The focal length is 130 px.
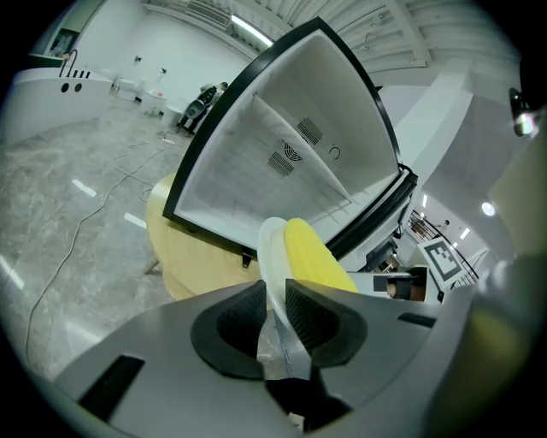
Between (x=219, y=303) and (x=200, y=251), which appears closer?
(x=219, y=303)

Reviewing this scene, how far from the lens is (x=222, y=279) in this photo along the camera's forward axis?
0.252 metres

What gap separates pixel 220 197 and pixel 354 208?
0.385 m

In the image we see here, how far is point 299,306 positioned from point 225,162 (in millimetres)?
401

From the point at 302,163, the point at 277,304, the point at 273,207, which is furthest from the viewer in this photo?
the point at 273,207

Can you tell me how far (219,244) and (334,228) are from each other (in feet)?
1.052

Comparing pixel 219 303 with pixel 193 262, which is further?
pixel 193 262

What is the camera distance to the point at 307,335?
7.0 centimetres

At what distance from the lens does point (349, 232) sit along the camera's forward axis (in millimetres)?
337

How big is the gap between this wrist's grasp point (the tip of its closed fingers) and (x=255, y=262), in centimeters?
26.4

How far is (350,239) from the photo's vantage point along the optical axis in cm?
33.3

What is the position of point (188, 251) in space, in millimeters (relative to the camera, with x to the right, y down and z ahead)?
(-179, 69, 238)

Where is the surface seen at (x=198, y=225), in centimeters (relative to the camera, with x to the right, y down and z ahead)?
(-15.8, 1.4, 24.9)

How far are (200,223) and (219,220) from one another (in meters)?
0.051

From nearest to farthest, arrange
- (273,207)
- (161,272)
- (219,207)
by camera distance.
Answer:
(219,207), (273,207), (161,272)

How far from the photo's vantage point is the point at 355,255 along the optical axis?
33.7 centimetres

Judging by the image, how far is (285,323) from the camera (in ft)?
0.292

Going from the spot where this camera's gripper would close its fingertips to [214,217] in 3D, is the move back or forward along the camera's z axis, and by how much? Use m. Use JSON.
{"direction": "forward", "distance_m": 0.178}

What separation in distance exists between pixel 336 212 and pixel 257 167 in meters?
0.283

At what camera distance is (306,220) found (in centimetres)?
45.9

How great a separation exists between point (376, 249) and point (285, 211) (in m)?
1.045

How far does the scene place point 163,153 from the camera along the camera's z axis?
1388mm

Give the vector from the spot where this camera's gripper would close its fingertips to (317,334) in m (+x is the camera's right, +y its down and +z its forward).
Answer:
(0.018, 0.016, -0.049)

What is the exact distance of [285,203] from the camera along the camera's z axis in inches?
19.21

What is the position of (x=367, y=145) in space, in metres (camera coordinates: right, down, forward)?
(0.262, -0.204, 0.288)

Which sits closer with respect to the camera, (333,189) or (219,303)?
(219,303)

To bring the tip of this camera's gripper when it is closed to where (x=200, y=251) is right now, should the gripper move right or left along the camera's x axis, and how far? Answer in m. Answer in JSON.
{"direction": "left", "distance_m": 0.171}
